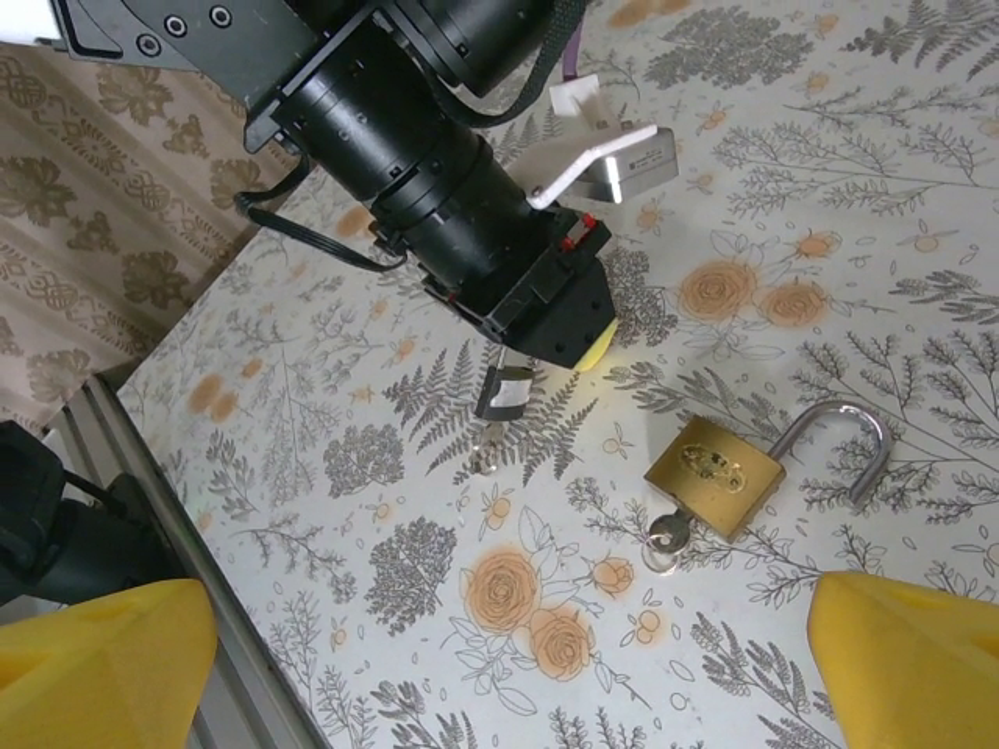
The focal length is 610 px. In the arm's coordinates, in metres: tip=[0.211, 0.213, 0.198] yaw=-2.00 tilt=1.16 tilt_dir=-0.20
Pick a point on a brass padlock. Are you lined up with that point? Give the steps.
Brass padlock: at (720, 479)
Going straight down, the gripper lands at: (742, 739)
Offset right in the image ≈ 0.017 m, after correcting for the viewing angle (in raw pixels, the point is left of the landing spot)
Offset up in the image ≈ 0.093 m
Image right, in the arm's axes = (cos(yaw), sin(yaw)) = (cos(-2.00), sin(-2.00)) = (-0.416, -0.909)
Image up, in the arm's axes = (-sin(yaw), cos(yaw)) = (0.909, -0.416)
Move = offset right × image right + offset up × image up = 0.017 × (-0.416, -0.909) + 0.093 × (0.909, -0.416) = (0.077, -0.054) m
Target = tip + move = (0.211, 0.213) + (0.077, -0.054) = (0.288, 0.159) m
Length of the move = √(0.077² + (-0.054)²) = 0.094 m
Lined up (within 0.02 m)? 0.094 ≥ 0.02, so no
